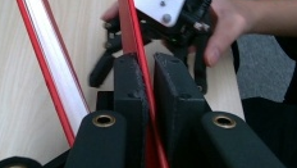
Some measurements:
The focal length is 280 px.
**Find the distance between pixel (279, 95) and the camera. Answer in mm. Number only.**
1105

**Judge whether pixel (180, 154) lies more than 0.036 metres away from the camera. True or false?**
true

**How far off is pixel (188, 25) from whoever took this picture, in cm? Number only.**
24.4

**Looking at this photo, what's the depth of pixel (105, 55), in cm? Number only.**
28.8

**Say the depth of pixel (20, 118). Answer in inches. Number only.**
13.2

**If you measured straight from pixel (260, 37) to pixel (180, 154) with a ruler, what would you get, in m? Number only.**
1.279

